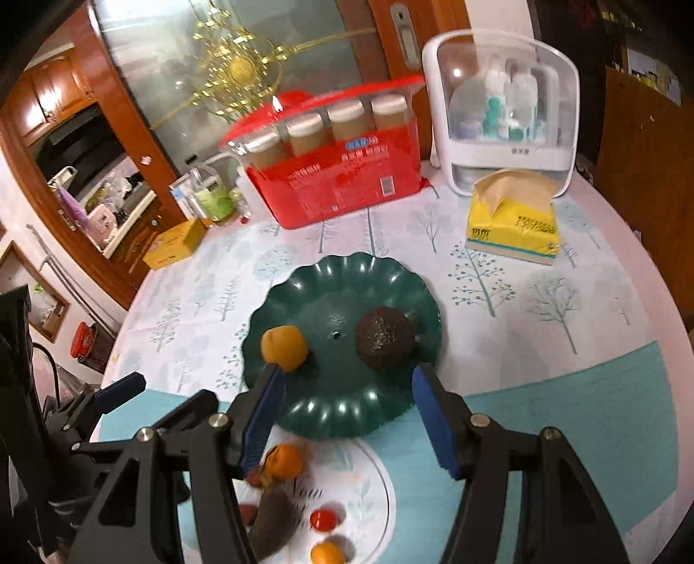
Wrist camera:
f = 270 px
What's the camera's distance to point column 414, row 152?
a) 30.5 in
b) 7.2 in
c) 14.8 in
c)

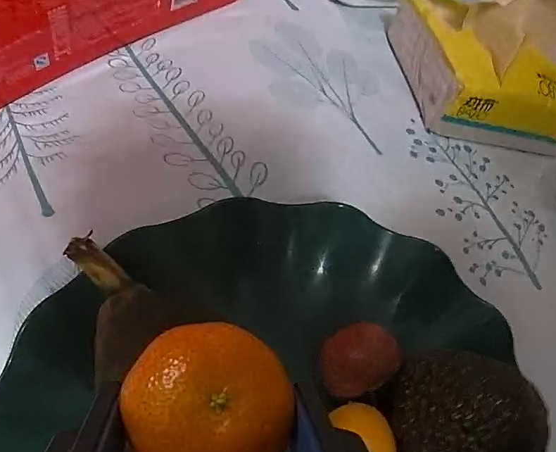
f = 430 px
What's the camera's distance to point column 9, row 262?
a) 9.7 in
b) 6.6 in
b)

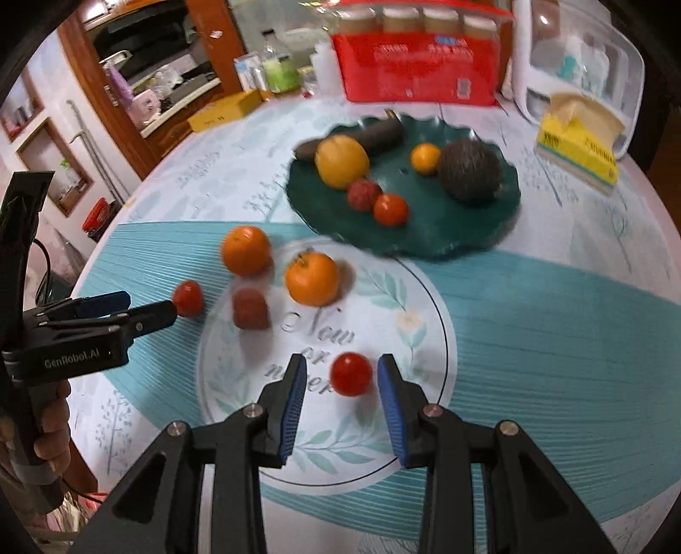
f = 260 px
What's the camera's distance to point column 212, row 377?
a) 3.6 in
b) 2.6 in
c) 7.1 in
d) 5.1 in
c)

